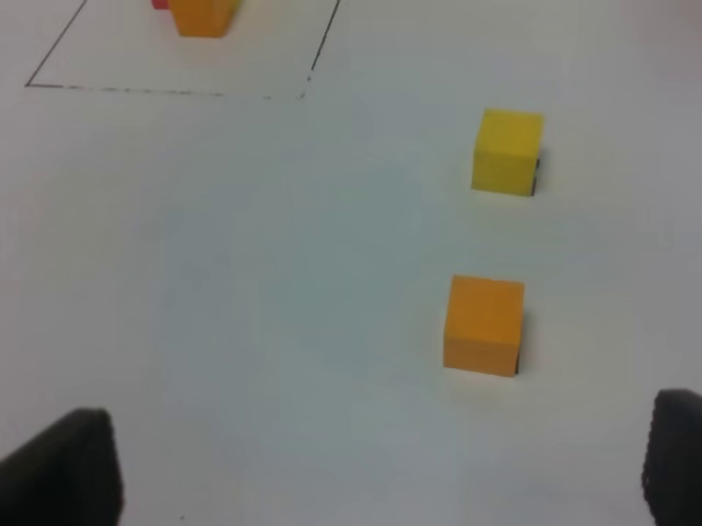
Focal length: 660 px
camera to the spot at (95,343) distance pls
In centimetres, please.
Answer:
39.8cm.
What distance separates the spot at (362,320) from the camera, in centimetres?
Answer:
39.5cm.
Given the spot at (638,238) and the spot at (666,99), return the one closer to the camera.
Answer:
The spot at (638,238).
Depth estimate for the spot at (525,275), please. In centimetres, please.
Answer:
40.6cm.
Tell me the distance from the viewpoint to the spot at (267,372). In centimetres, please.
Answer:
37.8cm.
how far the spot at (267,372) from the spot at (362,320)
In centimetres, please.
Answer:
6.4cm.
What distance separates the spot at (687,132) from the camera, in centimetres?
Answer:
47.1cm.
how far apart the spot at (525,275) and the spot at (666,99)
In centimetres, please.
Answer:
20.1cm.
